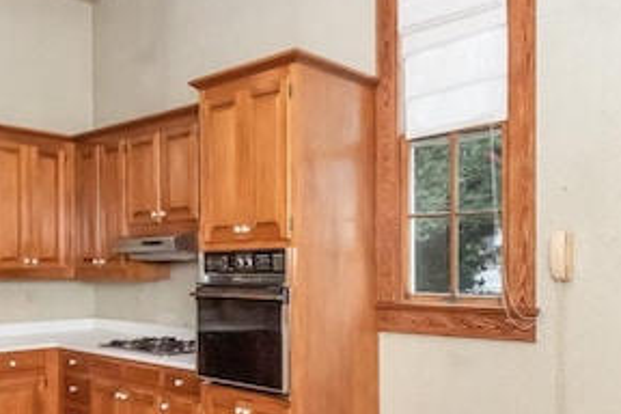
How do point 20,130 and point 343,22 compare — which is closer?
point 343,22

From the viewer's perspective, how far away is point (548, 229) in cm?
281

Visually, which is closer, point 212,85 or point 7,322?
point 212,85

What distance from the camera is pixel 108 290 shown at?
5.30m

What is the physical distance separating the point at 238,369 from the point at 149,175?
1.74 metres

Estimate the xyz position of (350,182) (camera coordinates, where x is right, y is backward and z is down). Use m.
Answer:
(0.21, -3.33, -0.11)

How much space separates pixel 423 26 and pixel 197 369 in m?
2.12

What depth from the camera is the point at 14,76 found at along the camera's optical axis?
17.1 ft

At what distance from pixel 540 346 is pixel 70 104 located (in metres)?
4.26

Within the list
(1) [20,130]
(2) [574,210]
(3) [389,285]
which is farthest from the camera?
(1) [20,130]

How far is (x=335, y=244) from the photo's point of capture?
3204mm

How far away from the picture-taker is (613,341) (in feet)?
8.43

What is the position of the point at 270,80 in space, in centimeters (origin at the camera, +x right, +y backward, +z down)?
(-18, -320, -58)

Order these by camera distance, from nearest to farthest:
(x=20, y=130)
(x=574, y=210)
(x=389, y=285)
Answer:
(x=574, y=210), (x=389, y=285), (x=20, y=130)

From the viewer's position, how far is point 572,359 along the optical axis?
8.77 feet

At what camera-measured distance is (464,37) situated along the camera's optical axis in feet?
10.4

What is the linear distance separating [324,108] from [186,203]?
4.41 feet

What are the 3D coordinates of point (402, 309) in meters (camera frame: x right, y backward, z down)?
(0.48, -3.29, 0.54)

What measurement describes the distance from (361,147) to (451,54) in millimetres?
626

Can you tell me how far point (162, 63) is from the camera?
4994 millimetres

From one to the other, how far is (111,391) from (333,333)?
1.71m

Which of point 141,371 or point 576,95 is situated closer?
point 576,95

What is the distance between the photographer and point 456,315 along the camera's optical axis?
306 centimetres
